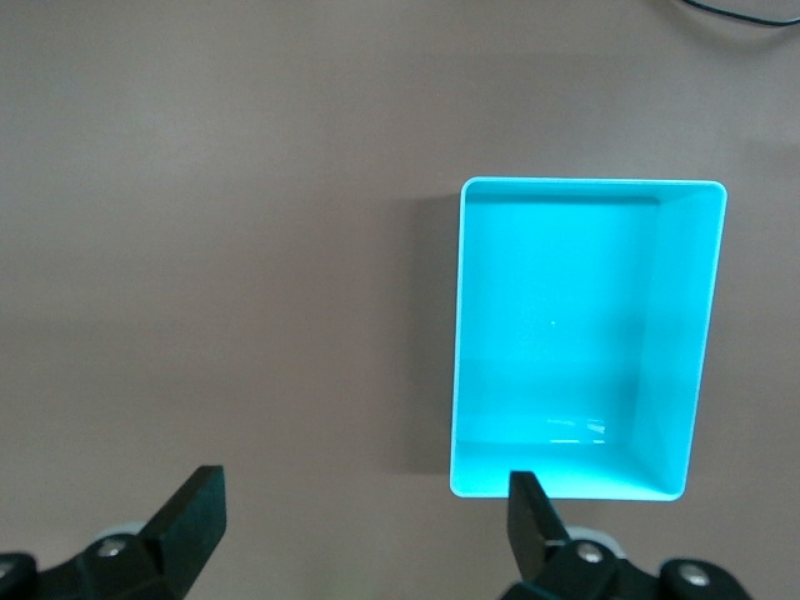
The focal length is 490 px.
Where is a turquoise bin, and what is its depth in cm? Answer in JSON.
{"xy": [588, 275], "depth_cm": 54.9}
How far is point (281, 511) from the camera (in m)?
0.61
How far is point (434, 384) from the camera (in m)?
0.58
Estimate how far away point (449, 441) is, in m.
0.59
